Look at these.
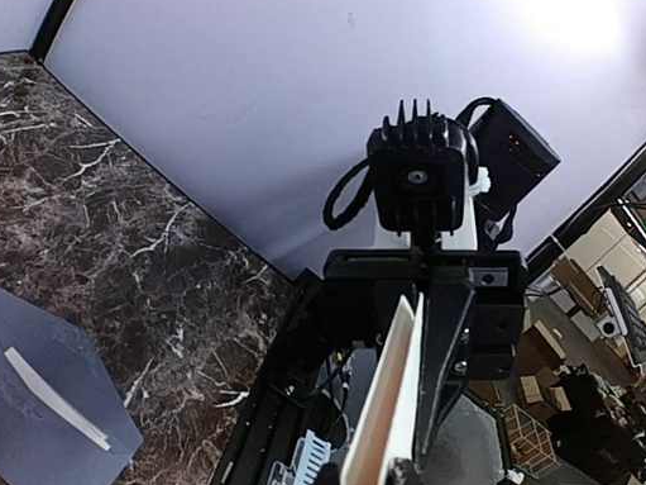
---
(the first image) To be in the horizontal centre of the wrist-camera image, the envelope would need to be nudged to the right.
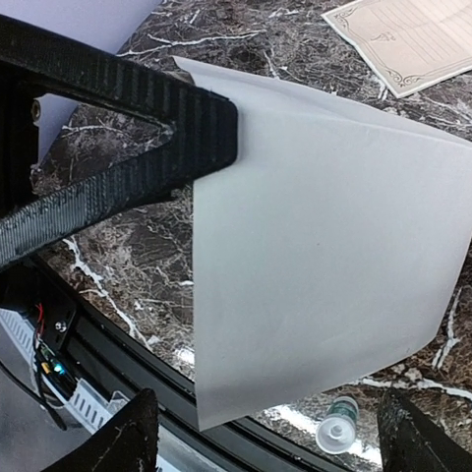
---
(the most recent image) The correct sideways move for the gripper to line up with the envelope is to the right.
